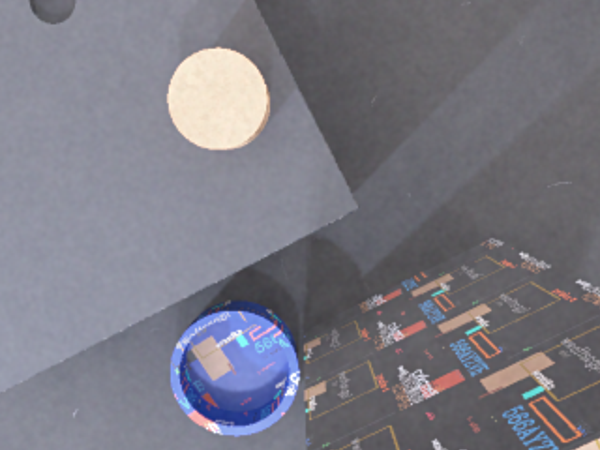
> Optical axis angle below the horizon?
84°
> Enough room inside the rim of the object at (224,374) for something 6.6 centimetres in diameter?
no
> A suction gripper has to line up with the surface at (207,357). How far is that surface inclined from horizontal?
0°
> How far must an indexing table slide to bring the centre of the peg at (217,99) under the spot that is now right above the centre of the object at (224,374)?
11.0 centimetres
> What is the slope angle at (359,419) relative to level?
90°
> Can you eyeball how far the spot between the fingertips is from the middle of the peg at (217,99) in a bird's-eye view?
6.9 centimetres
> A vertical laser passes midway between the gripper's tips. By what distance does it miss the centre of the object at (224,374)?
4.8 centimetres
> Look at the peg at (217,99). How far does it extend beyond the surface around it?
2.9 centimetres
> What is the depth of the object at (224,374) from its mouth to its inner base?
1.8 centimetres
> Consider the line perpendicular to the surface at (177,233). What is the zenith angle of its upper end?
0°
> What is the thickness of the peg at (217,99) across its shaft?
3.2 centimetres
